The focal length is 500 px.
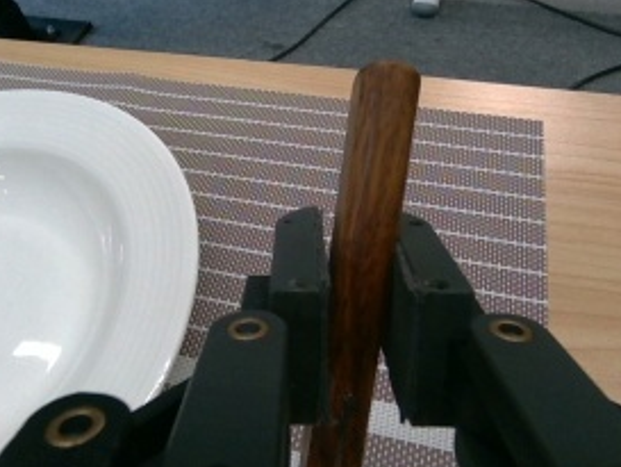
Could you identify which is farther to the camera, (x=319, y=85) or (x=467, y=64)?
(x=467, y=64)

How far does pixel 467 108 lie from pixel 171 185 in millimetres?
158

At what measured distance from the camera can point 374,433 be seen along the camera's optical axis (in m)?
0.17

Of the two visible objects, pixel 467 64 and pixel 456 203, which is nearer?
pixel 456 203

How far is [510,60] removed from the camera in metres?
1.27

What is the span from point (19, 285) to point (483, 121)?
229 millimetres

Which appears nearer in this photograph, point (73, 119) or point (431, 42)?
point (73, 119)

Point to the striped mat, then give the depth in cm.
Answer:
(460, 190), 22.6 cm

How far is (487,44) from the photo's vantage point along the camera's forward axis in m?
1.31

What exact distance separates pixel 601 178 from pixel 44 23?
67.07 inches

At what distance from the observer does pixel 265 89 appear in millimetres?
276

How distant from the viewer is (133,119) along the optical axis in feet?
0.70

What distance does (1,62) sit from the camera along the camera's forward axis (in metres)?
0.31

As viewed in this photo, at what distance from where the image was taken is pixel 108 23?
58.44 inches

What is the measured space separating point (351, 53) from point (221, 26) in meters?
0.41

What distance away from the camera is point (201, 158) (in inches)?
9.83

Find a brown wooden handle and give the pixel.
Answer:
(369, 212)

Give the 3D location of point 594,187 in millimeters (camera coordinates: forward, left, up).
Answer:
(223, -128, 21)

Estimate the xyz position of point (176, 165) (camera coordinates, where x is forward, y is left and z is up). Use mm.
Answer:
(197, 54, 27)
